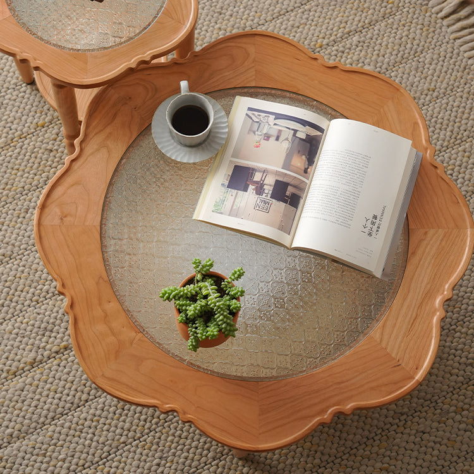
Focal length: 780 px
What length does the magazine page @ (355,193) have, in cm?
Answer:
Around 23.7 centimetres
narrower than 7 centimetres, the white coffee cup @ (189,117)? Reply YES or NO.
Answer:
NO
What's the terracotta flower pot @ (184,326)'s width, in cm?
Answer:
Around 10.3 centimetres
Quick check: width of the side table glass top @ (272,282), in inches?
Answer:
Around 20.1 inches
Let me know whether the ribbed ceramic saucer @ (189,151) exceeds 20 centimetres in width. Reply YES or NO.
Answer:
NO
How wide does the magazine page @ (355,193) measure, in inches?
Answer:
Around 6.1 inches
